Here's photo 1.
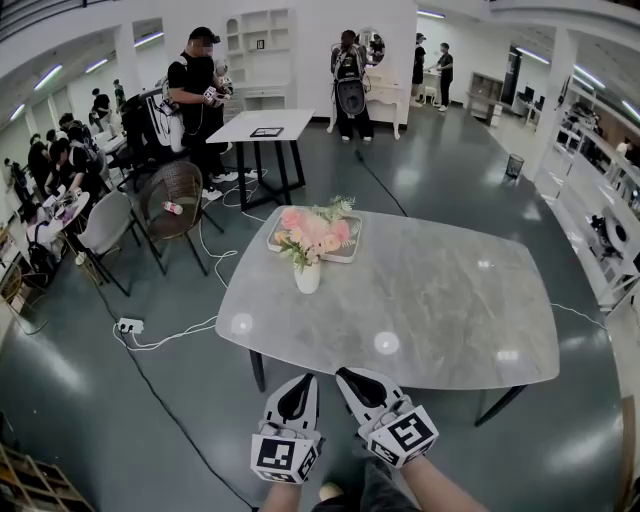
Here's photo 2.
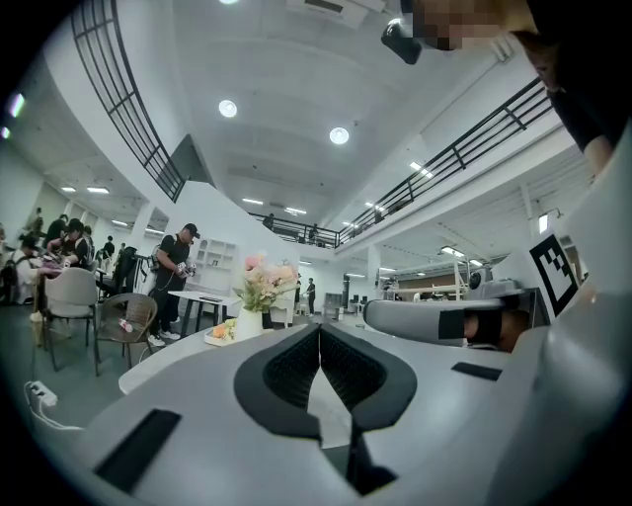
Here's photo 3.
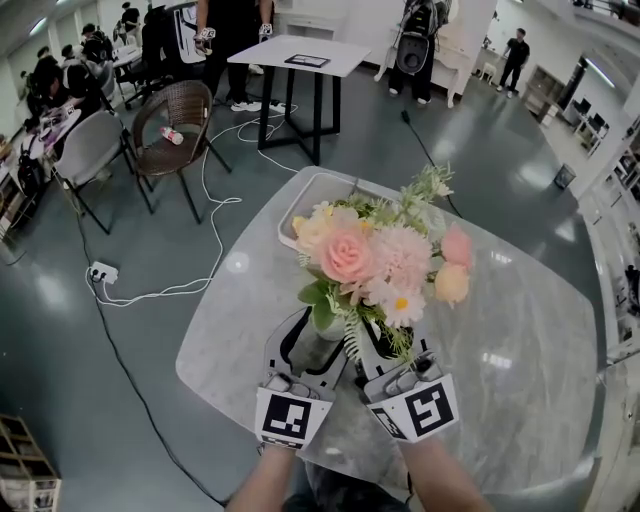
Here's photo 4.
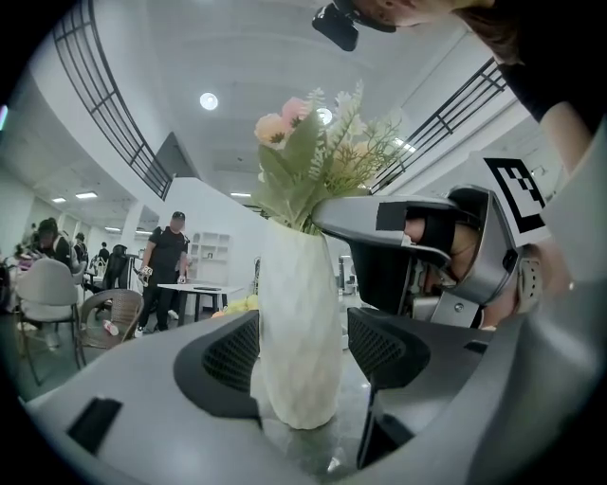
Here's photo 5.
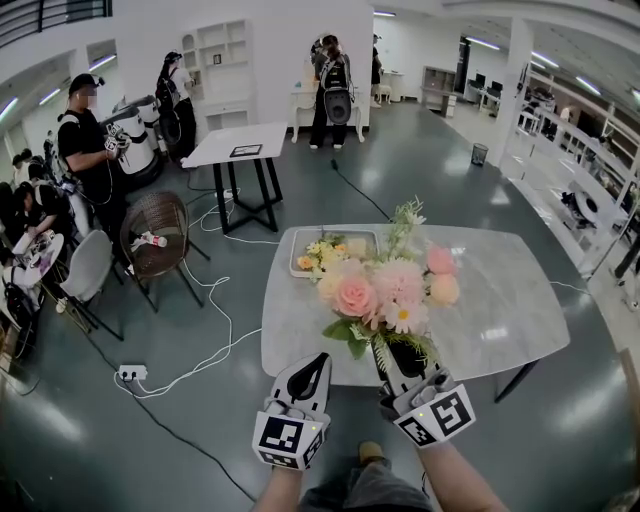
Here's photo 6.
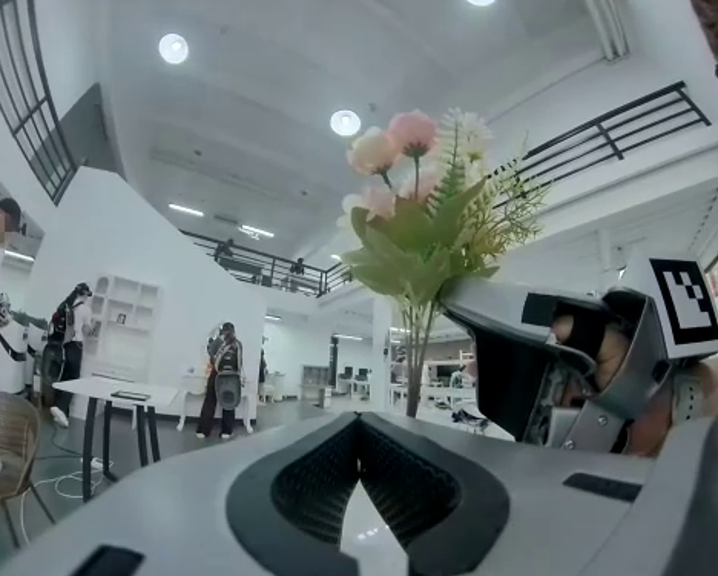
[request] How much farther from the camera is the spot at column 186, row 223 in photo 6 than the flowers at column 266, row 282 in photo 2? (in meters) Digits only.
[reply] 4.76
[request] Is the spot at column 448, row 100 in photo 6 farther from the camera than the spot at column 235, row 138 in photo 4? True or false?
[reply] false
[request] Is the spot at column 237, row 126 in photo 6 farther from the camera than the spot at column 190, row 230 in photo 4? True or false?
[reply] true
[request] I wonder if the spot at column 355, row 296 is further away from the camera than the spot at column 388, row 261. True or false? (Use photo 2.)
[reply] true
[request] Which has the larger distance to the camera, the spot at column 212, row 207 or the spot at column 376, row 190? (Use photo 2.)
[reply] spot at column 376, row 190
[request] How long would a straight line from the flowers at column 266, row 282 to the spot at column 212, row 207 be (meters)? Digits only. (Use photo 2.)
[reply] 3.94
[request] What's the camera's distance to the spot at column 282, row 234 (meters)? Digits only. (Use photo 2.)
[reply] 5.32
